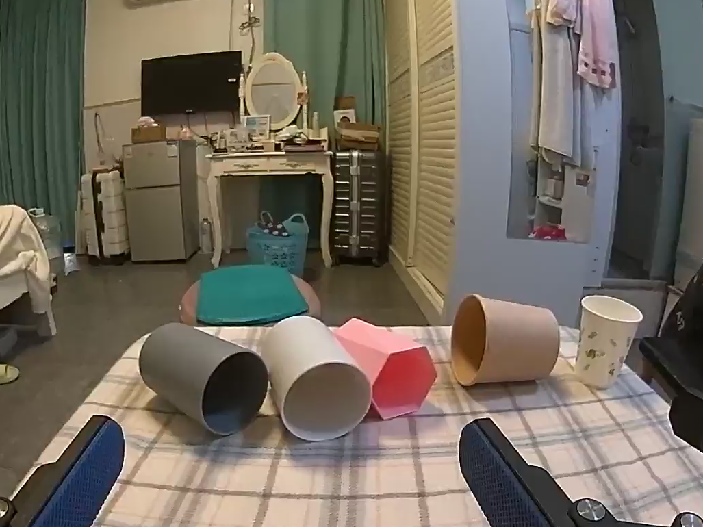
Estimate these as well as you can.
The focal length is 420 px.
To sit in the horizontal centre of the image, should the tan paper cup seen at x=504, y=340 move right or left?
left

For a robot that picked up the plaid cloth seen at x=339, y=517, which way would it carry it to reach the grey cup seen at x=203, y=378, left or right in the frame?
left

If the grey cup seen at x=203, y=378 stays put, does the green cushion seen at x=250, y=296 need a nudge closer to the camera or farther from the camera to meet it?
closer

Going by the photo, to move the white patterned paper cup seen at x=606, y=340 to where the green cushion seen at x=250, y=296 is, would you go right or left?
left

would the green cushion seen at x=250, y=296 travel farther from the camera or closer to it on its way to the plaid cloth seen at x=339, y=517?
closer

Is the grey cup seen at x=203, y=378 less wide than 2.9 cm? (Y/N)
N

